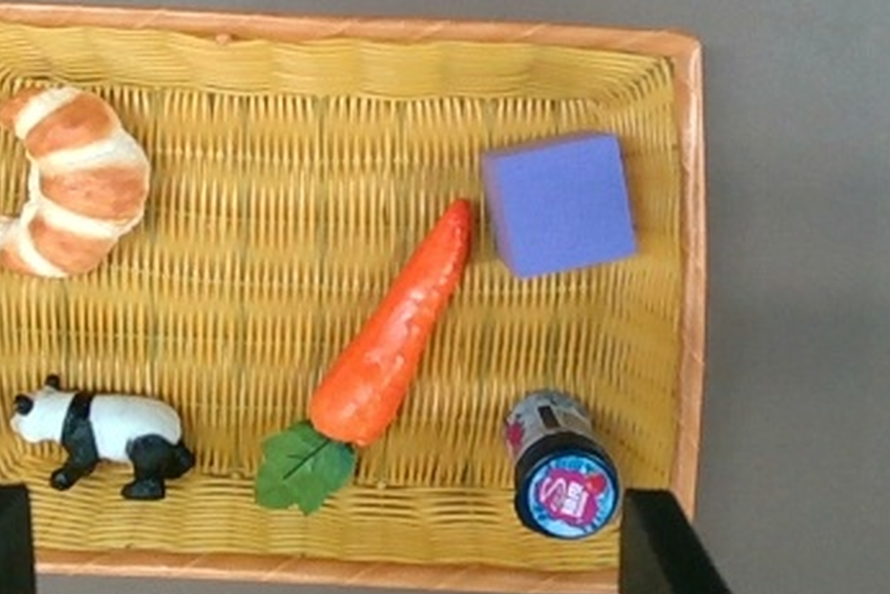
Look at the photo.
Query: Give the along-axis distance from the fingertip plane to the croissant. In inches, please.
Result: 13.0
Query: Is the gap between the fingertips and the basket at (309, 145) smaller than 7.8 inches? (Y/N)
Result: N
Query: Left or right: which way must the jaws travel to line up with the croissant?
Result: left
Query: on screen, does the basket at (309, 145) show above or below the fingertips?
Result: above
